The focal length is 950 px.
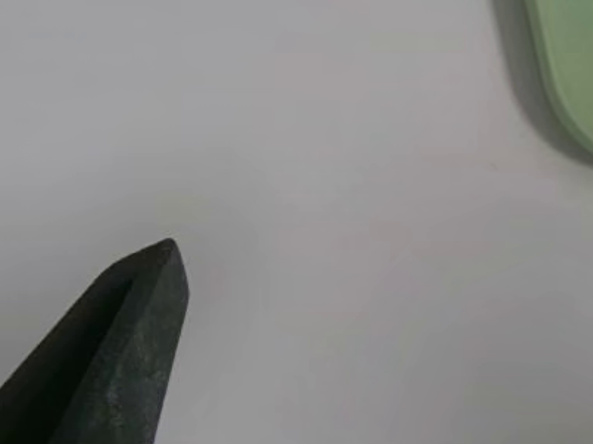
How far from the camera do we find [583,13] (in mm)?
284

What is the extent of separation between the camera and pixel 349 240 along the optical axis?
10.65 inches

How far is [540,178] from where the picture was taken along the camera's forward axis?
27.8 centimetres

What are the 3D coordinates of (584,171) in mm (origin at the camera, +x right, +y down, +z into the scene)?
(87, -16, 279)

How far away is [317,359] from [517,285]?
6.2 cm

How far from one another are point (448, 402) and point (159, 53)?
12.5 cm

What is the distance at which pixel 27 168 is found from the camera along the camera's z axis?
0.877ft

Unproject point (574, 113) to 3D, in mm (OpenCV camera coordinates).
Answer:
(83, -33, 278)

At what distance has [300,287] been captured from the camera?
0.267 metres

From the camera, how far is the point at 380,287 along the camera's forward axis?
0.269 m

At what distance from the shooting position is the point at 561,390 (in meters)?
0.268

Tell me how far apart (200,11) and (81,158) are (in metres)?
0.052

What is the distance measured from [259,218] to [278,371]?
0.140 feet

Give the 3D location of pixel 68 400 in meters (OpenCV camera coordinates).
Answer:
(-0.022, 0.018, 0.097)

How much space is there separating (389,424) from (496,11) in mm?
127

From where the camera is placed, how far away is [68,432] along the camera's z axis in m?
0.092

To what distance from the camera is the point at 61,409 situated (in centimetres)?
9.6
